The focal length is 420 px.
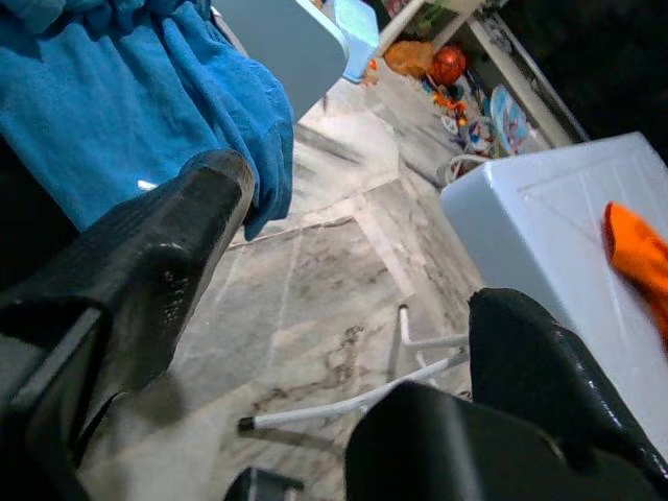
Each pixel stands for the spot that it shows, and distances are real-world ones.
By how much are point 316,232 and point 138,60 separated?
867 millimetres

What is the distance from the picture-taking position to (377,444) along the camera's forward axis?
0.049 metres

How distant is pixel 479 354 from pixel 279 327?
0.874m

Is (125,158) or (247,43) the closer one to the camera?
(125,158)

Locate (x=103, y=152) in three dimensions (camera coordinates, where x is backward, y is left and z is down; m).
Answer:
(-0.234, 0.127, -0.051)

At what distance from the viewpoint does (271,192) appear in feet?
0.974

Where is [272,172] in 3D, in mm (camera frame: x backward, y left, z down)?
(-292, 42, -50)

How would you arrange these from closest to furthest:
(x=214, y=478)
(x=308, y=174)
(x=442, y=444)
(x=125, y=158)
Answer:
(x=442, y=444) < (x=125, y=158) < (x=214, y=478) < (x=308, y=174)

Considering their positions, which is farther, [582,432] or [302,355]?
[302,355]

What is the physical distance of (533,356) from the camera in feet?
0.249

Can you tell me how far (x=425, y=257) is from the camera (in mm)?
1228

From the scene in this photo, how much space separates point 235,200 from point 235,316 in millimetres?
870

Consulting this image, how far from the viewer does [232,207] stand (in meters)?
0.077

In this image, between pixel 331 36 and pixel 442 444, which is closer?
pixel 442 444

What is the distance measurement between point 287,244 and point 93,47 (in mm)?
828

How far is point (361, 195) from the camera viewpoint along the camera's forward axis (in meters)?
1.264

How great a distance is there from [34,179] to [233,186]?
20.3 centimetres

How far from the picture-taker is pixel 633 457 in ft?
0.192

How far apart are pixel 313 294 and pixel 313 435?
0.314 meters

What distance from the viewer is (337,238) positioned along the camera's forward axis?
3.740 ft

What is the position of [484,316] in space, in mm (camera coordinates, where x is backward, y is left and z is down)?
(-95, -34, 16)

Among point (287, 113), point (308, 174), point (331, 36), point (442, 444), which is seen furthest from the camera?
point (308, 174)

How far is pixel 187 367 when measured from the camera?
821 millimetres
